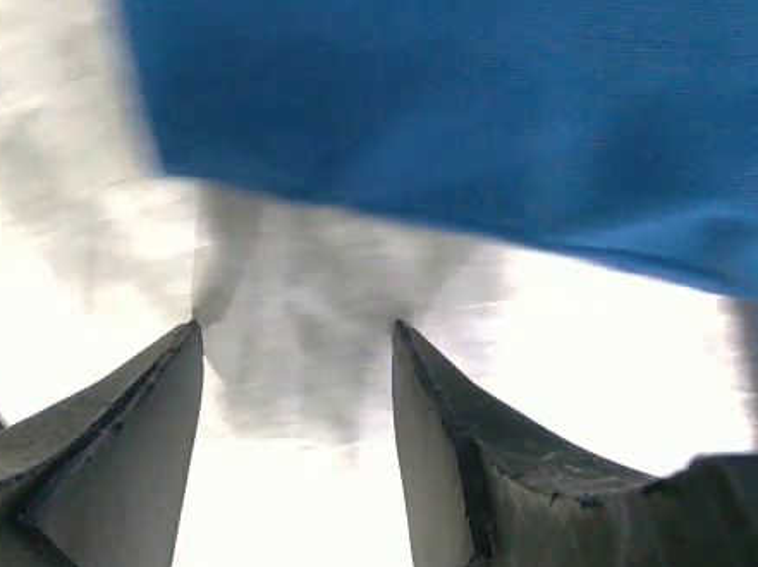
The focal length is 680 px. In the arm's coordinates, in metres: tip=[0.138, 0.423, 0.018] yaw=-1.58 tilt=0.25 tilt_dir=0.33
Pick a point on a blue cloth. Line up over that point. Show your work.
Blue cloth: pixel (573, 52)
Spot straight below the gripper: (295, 332)
Error right in the image ≈ 0.045 m
Error up in the image ≈ 0.067 m
Image right, in the arm's axes = (cos(yaw), sin(yaw)) = (cos(-1.58), sin(-1.58)) = (-0.009, -1.000)
Image up, in the arm's axes = (-sin(yaw), cos(yaw)) = (1.000, -0.009)
Move = error right × image right + error up × image up = 0.045 × (-0.009, -1.000) + 0.067 × (1.000, -0.009) = (0.067, -0.046) m
New position = tip + move = (0.138, 0.423) + (0.067, -0.046) = (0.205, 0.377) m
Length of the move = √(0.067² + (-0.046)²) = 0.081 m
Lined up before the move (within 0.02 m)? 0.081 ≥ 0.02, so no
